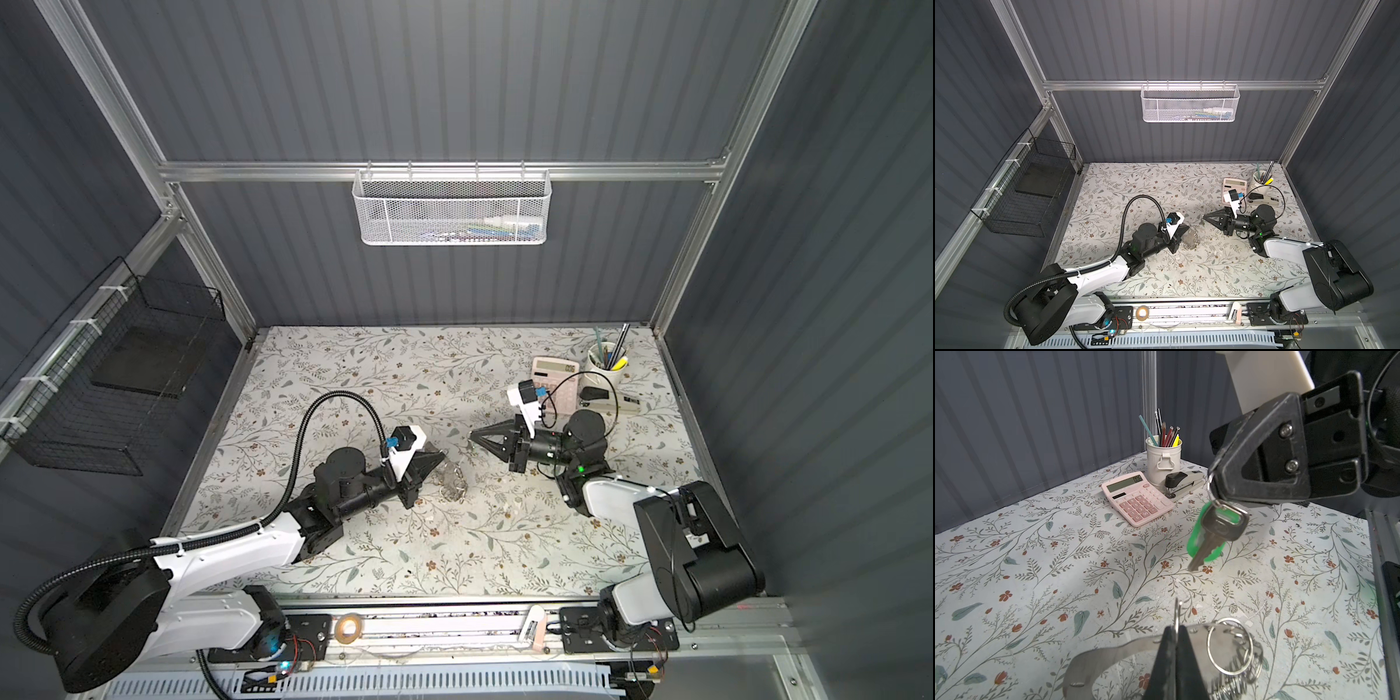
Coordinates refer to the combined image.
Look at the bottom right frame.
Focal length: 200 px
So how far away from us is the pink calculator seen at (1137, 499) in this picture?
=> The pink calculator seen at (1137, 499) sits about 46.6 centimetres away.
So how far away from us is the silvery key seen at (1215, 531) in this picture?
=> The silvery key seen at (1215, 531) sits about 10.8 centimetres away.
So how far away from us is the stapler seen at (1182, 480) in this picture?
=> The stapler seen at (1182, 480) sits about 49.7 centimetres away.
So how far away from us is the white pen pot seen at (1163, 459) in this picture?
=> The white pen pot seen at (1163, 459) sits about 48.0 centimetres away.
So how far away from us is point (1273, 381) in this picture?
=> Point (1273, 381) sits about 14.1 centimetres away.
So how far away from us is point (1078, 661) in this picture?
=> Point (1078, 661) sits about 23.4 centimetres away.
